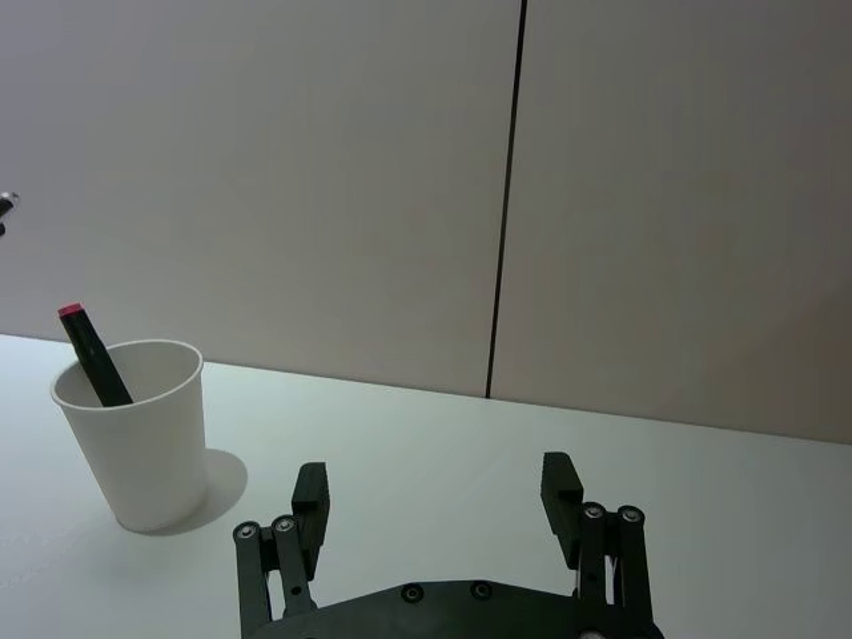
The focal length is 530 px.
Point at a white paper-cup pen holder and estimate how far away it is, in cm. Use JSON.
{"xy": [137, 433], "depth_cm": 31.6}
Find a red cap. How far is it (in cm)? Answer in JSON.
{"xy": [71, 310], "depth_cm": 34.3}
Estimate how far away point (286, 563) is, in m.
0.13
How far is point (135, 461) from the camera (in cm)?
32.8
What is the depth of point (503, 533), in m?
0.38
